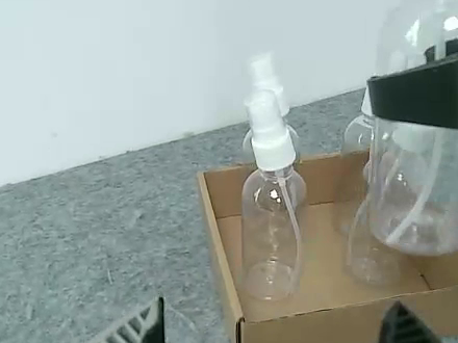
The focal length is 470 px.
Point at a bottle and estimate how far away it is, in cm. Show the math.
Pixel: (273, 190)
Edges: (243, 194), (305, 197)
Span in the image = sqrt((305 - 243)^2 + (197 - 194)^2) = 62 px
Physical span: about 3.9 cm
Distance = focal length * physical span / span in the image = 470 * 3.9 / 62 = 29.6 cm
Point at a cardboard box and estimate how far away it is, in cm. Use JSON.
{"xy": [333, 315], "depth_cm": 26.6}
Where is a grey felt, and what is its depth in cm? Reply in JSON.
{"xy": [2, 278], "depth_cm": 37.2}
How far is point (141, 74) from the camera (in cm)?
47.2
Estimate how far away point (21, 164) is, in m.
0.472
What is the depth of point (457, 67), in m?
0.119
